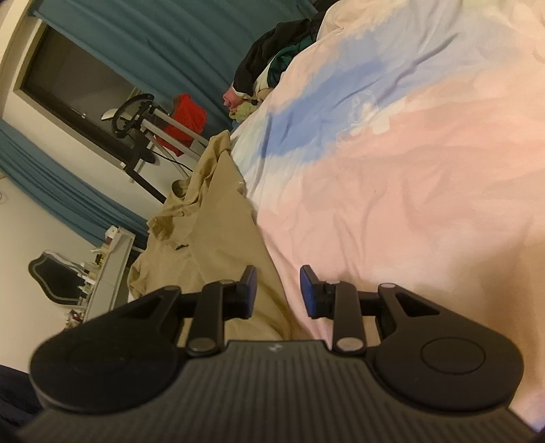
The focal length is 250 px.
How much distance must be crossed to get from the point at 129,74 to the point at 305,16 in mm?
1172

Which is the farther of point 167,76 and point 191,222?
point 167,76

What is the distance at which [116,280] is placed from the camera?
4.511 feet

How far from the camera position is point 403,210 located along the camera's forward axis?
182mm

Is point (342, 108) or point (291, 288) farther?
point (342, 108)

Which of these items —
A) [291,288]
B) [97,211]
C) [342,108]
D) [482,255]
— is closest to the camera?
[482,255]

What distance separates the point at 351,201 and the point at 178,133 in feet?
4.05

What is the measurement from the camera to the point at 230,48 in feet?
4.35

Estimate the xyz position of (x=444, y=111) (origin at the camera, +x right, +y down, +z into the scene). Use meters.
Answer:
(0.163, -0.096, 0.191)

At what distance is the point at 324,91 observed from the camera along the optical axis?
0.39 m

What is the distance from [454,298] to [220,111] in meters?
1.62

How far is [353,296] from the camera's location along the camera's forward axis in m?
0.08

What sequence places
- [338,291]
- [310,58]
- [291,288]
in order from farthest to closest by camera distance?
[310,58] → [291,288] → [338,291]

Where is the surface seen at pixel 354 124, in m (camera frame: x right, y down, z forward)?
(0.098, -0.107, 0.292)

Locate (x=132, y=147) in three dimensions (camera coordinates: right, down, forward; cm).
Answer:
(-117.4, -51.6, 177.5)

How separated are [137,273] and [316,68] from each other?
0.68 m

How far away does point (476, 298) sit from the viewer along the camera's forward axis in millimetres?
106

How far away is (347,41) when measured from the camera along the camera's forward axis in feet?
1.29

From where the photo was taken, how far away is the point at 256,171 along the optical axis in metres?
0.42

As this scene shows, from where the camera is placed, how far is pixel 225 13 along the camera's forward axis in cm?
117.5

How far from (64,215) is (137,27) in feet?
5.43

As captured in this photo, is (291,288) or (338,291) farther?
(291,288)

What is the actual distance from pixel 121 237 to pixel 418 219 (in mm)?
2041
